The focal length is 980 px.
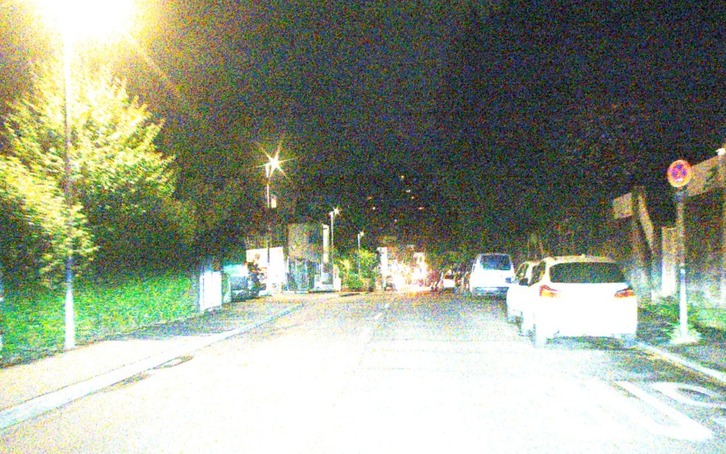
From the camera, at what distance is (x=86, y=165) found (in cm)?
1826

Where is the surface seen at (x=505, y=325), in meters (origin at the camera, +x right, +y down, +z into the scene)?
(3.15, 2.08, 21.34)

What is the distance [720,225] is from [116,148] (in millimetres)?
11847

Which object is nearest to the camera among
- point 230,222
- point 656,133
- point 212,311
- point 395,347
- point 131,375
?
point 131,375

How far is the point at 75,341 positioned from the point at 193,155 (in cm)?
1189

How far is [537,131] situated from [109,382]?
100 feet

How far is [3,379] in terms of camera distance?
12.5 metres

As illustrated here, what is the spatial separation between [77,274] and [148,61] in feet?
36.8

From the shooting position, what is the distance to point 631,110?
3338cm

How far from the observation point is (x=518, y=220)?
55.2 m

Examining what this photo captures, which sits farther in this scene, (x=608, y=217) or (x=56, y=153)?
(x=608, y=217)

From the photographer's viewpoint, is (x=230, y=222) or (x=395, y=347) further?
(x=230, y=222)

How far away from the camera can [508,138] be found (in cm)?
4333

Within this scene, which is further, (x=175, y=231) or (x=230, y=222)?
(x=230, y=222)

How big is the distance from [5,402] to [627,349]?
31.5ft

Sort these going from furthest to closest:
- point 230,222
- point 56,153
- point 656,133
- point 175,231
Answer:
1. point 230,222
2. point 656,133
3. point 175,231
4. point 56,153

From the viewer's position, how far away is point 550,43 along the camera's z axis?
135ft

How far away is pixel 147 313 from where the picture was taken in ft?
72.3

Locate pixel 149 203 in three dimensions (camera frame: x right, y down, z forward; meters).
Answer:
(-4.22, -0.44, 19.60)

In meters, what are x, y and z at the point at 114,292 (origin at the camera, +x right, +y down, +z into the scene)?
(-4.90, 1.23, 19.51)

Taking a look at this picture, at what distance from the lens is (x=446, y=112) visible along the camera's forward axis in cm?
4434

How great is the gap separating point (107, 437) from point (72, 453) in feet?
2.11

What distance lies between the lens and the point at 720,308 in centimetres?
1838
